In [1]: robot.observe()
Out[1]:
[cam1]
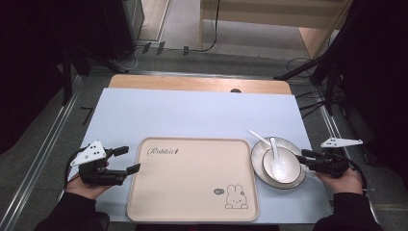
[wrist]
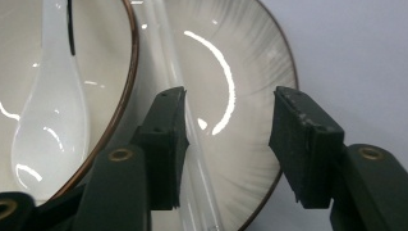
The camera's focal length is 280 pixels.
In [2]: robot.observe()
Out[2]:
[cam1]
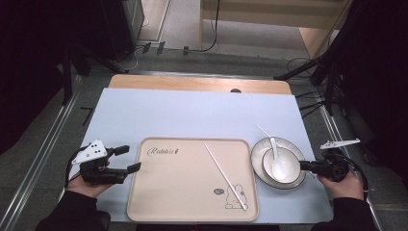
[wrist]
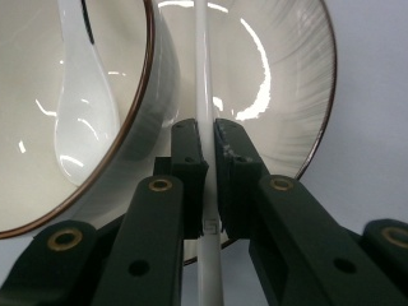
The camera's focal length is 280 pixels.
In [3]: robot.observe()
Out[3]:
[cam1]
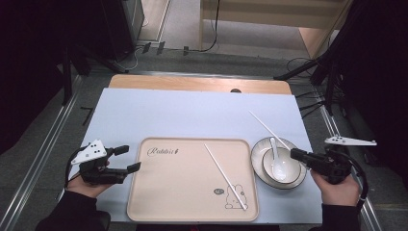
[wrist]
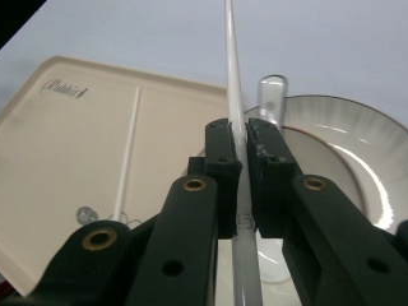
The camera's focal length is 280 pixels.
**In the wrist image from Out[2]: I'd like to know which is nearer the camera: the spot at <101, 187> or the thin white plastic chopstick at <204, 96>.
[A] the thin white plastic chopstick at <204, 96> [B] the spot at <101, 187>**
B

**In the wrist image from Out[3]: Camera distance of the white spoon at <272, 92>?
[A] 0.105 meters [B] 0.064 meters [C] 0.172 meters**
C

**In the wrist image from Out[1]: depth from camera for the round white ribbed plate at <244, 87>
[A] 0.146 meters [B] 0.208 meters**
A

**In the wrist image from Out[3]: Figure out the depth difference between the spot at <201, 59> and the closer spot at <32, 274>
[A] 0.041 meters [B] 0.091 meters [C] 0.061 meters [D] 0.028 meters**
C

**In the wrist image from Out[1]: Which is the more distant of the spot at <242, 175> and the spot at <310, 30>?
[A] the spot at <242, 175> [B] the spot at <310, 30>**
B

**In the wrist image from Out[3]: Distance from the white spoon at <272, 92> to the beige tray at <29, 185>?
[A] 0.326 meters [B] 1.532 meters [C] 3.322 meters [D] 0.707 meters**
A

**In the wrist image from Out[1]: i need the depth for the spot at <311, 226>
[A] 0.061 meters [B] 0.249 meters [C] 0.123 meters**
C

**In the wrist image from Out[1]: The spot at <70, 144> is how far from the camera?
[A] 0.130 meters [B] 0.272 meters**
A

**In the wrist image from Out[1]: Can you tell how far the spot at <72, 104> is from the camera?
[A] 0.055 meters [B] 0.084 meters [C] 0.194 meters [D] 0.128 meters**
D

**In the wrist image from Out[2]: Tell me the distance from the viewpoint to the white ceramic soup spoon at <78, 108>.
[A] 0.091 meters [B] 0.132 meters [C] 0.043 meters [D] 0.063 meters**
B

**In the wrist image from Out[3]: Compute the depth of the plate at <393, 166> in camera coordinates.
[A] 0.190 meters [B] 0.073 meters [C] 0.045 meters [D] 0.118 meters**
A

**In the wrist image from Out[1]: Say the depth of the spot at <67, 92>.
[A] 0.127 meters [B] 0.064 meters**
A

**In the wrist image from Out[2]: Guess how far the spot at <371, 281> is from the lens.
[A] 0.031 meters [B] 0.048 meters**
B

